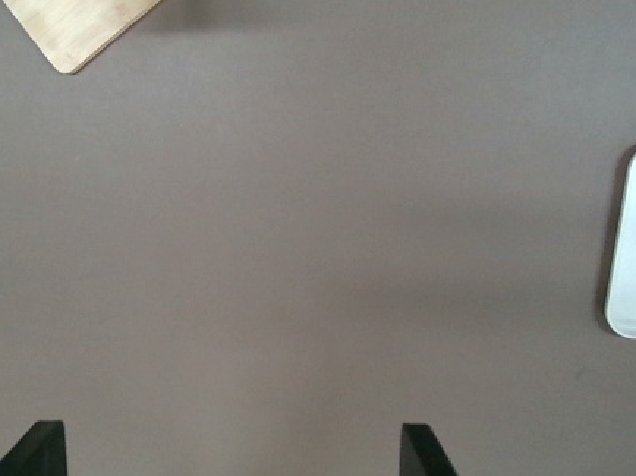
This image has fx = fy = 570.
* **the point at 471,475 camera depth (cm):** 70.2
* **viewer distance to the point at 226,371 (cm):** 66.9
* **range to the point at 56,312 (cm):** 65.0
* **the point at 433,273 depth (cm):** 65.4
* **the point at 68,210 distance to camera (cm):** 62.8
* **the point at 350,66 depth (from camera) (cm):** 61.0
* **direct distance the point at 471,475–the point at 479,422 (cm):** 7.0
